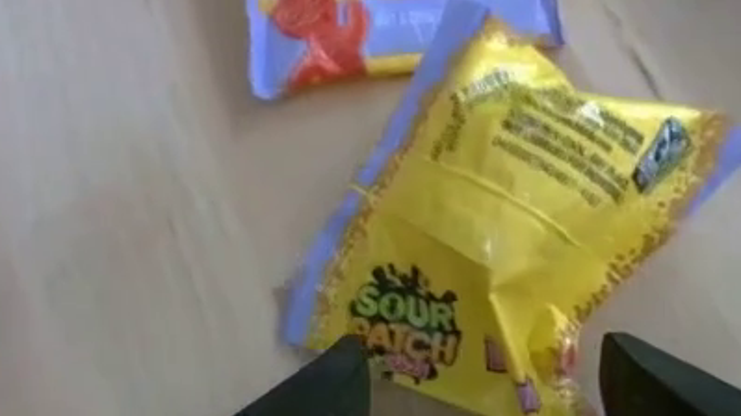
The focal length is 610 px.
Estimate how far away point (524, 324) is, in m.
0.104
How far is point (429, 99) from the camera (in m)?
0.111
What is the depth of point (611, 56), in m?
0.146
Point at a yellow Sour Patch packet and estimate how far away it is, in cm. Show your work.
Location: (504, 233)
Edge pixels: (427, 393), (588, 94)
Span in the image = √((588 - 427)² + (393 - 94)²) = 340 px
True span ≈ 6.1 cm
Distance from the camera = focal length · true span / span in the image = 610 · 6.1 / 340 = 10.9 cm
